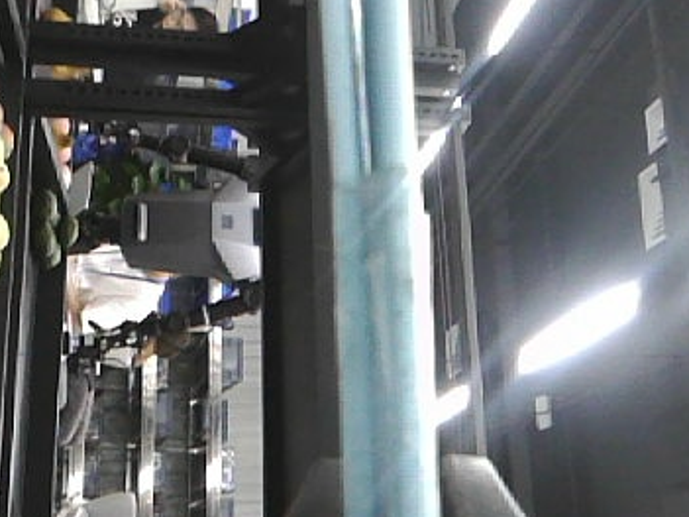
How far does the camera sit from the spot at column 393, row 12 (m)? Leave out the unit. 0.092
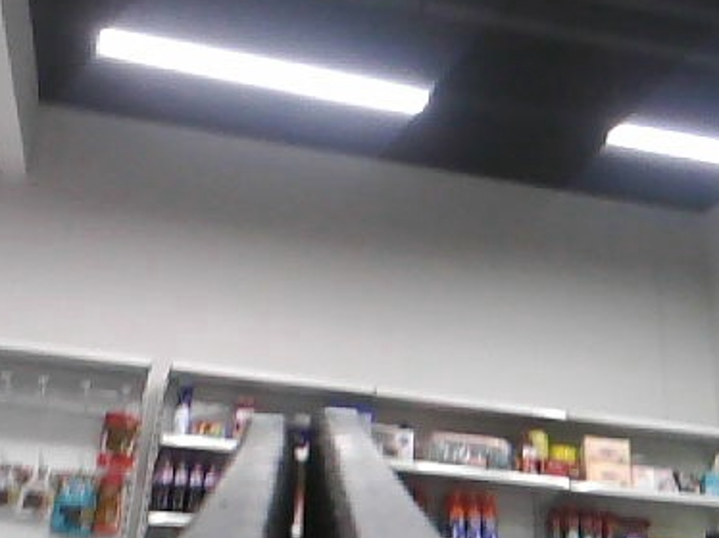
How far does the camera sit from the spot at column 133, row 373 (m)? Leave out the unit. 4.358
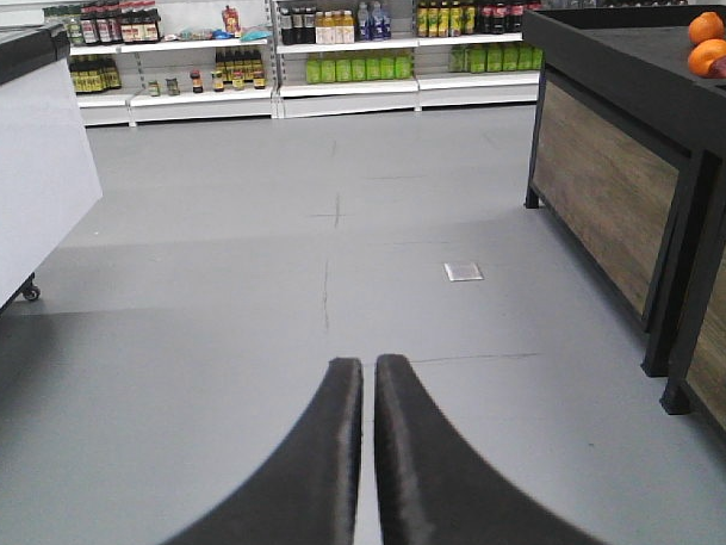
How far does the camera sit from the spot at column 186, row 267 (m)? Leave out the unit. 2.172
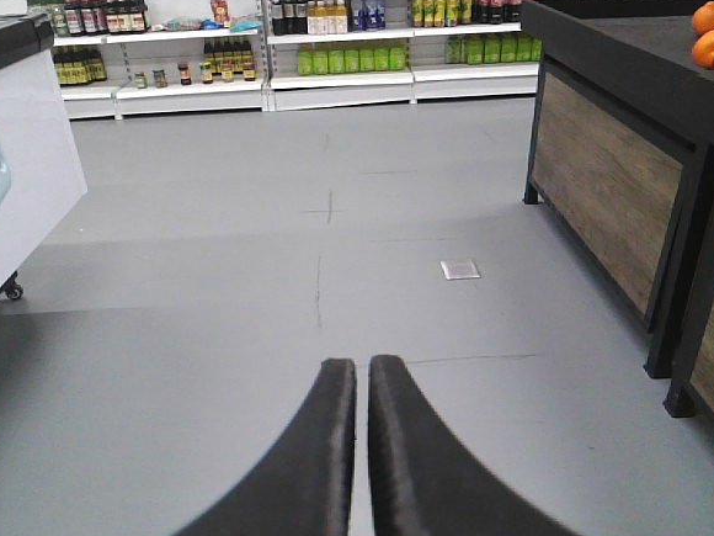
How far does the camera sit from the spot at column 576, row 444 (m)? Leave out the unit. 1.374
